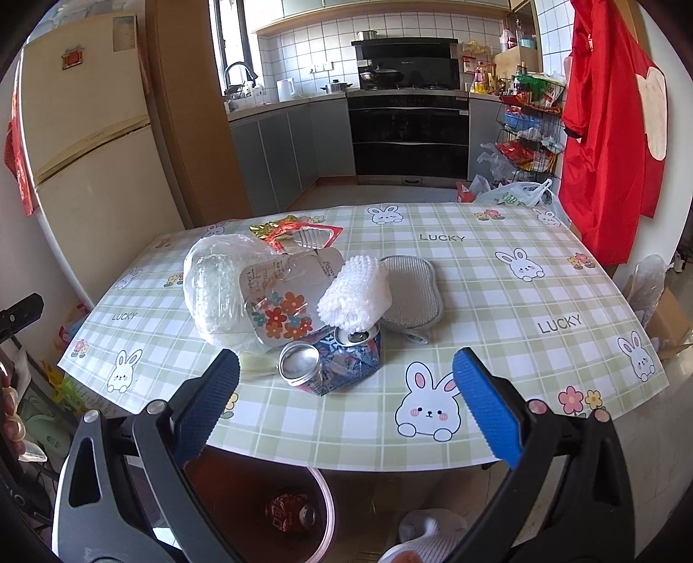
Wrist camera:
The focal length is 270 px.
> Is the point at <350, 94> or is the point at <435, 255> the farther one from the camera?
the point at <350, 94>
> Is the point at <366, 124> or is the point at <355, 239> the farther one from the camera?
the point at <366, 124>
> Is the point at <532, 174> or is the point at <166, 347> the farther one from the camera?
the point at <532, 174>
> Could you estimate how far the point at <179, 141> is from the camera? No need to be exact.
722 millimeters
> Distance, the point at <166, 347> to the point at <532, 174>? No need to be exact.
1721 millimeters
